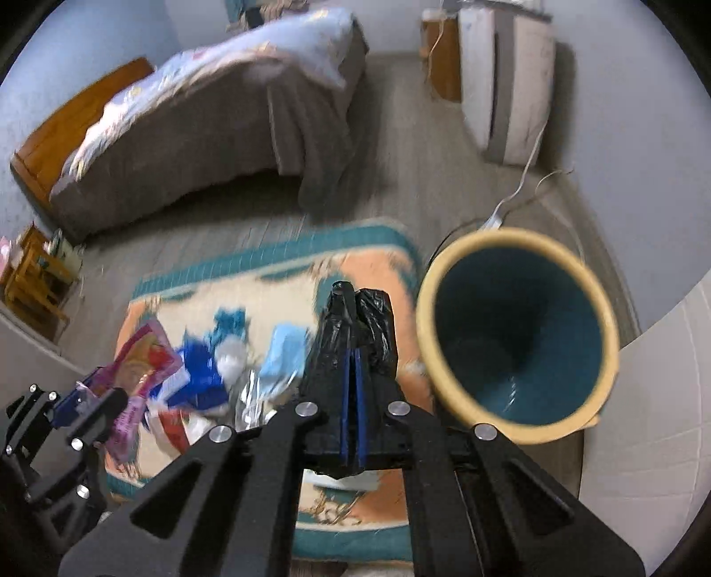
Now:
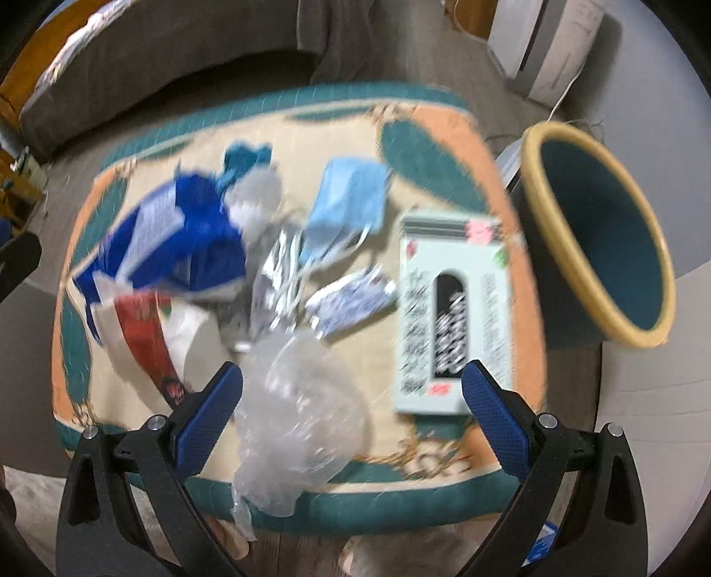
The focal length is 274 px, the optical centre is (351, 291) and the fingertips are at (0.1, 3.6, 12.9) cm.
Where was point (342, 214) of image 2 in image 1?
[279, 366]
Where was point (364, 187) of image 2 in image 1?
[292, 348]
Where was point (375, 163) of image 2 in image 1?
[302, 327]
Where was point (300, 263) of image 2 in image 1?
[260, 394]
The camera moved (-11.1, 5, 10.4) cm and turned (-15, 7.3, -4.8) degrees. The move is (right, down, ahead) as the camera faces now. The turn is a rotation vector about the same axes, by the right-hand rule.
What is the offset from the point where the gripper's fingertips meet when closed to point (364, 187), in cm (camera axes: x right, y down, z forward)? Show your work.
Same point in image 1: (292, 348)
Lens distortion: small
Corrected for the turn = (292, 348) rotated by (15, -7.3, 4.8) degrees = (254, 269)
Disparity in x = 254 - 364 = -110 px
Pixels from centre = 254 - 351 = -97 px
Depth = (focal length * move right - pixels from centre * move ahead) / disparity = (274 * (-11.1) - (-97) * 10.4) / (-110) = (-3041.4 - (-1008.8)) / (-110) = -2032.6 / (-110) = 18.5 cm
Right of the camera: about 0.9 cm
Down from the camera: about -7.3 cm
Offset = (right, down, depth) - fingertips = (0.9, -7.3, 18.5) - (0.1, 3.6, 12.9) = (0.8, -10.9, 5.6) cm
Between the fingers? no
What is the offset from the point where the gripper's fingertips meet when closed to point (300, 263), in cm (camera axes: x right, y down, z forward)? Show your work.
Same point in image 1: (260, 394)
Lens distortion: too large to triangulate
Estimated depth: about 17.7 cm
Right of the camera = (x - centre x) * depth / focal length = (300 - 351) * 17.7 / 274 = -3.3 cm
Down from the camera = (y - centre y) * depth / focal length = (263 - 291) * 17.7 / 274 = -1.8 cm
Offset = (right, down, depth) - fingertips = (-3.3, -1.8, 17.7) - (0.1, 3.6, 12.9) = (-3.4, -5.4, 4.8) cm
Between the fingers? no
